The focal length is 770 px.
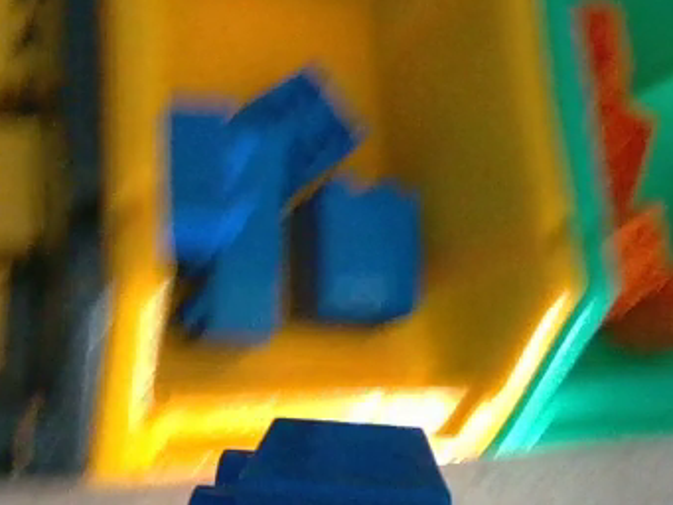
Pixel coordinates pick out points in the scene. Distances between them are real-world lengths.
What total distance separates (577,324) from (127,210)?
0.124m

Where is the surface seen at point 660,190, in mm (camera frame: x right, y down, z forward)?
(132, -25, 321)

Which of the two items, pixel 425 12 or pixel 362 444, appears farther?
pixel 425 12

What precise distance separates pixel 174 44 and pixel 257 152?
0.061 metres

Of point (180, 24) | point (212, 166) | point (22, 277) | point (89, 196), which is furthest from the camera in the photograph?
point (180, 24)

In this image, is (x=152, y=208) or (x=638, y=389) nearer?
(x=152, y=208)

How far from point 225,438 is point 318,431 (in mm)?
116

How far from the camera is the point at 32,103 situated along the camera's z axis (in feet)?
0.655

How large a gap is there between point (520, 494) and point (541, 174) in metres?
0.127

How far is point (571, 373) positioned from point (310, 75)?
0.126 m

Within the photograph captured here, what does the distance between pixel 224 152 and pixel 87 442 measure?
0.076 m

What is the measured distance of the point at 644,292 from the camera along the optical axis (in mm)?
274

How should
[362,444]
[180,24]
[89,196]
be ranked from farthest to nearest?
[180,24] → [89,196] → [362,444]

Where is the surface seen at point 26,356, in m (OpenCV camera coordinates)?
(-0.084, 0.028, 0.204)

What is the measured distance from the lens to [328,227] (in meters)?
0.227

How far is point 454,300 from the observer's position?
239 mm

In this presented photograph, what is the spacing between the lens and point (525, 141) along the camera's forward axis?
0.214 metres

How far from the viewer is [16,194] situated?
0.635ft

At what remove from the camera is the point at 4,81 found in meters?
0.200

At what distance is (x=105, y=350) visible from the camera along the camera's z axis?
0.528 feet

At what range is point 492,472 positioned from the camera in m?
0.272

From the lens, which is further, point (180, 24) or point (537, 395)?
point (180, 24)

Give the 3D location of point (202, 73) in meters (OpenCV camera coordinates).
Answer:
(-0.045, -0.059, 0.258)
